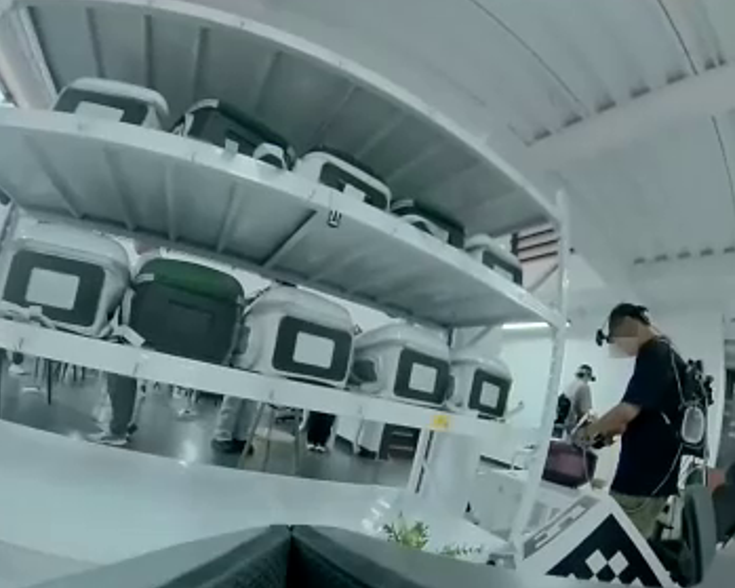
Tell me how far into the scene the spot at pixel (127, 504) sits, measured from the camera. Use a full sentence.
In camera coordinates, the spot at pixel (127, 504) has a depth of 0.490 m.

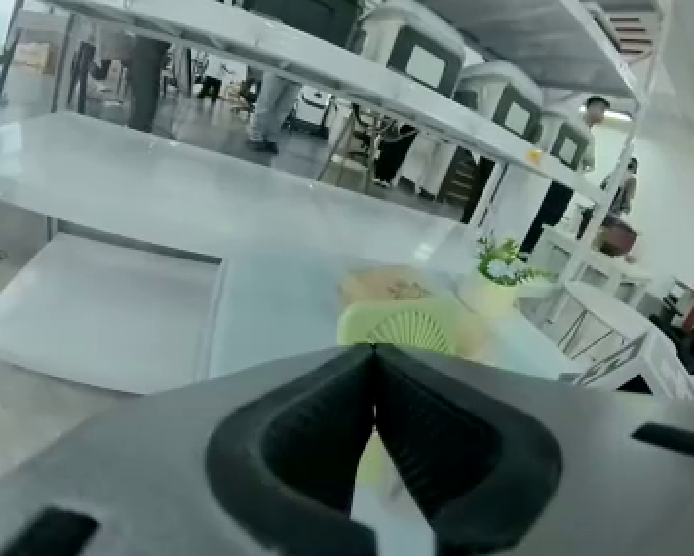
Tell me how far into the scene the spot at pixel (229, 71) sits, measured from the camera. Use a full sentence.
In camera coordinates, the spot at pixel (229, 71) has a depth of 3.435 m.

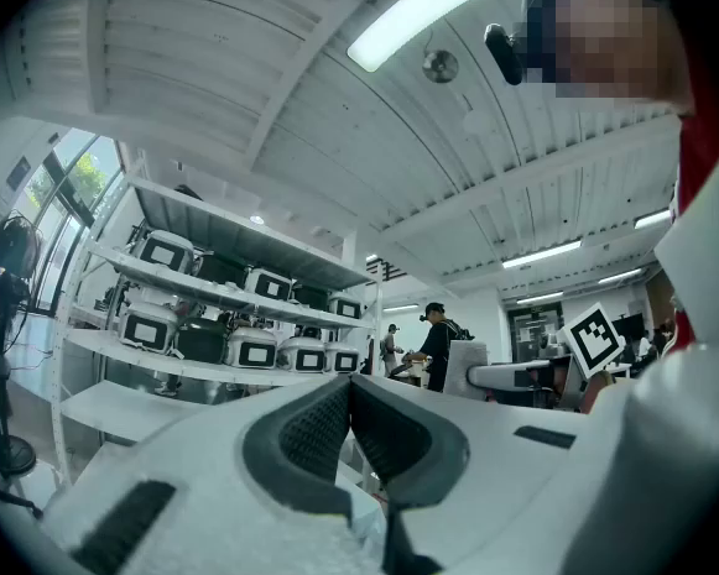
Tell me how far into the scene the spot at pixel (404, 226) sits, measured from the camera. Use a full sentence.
In camera coordinates, the spot at pixel (404, 226) has a depth of 2.476 m.

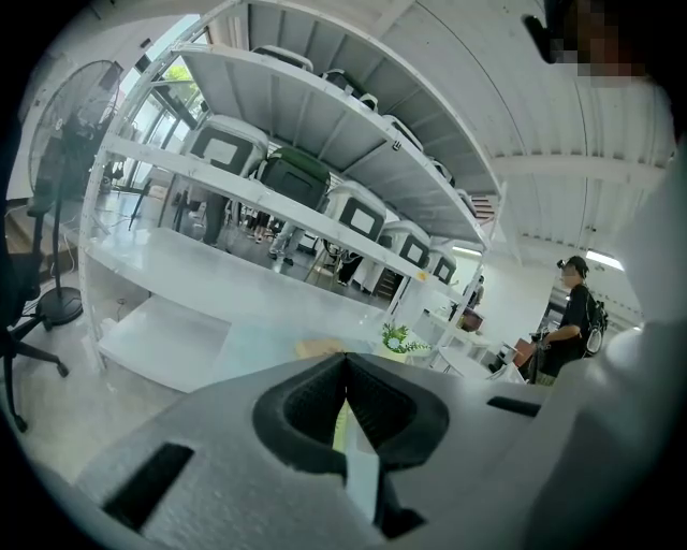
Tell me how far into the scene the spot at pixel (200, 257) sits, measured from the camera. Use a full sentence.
In camera coordinates, the spot at pixel (200, 257) has a depth of 0.668 m.

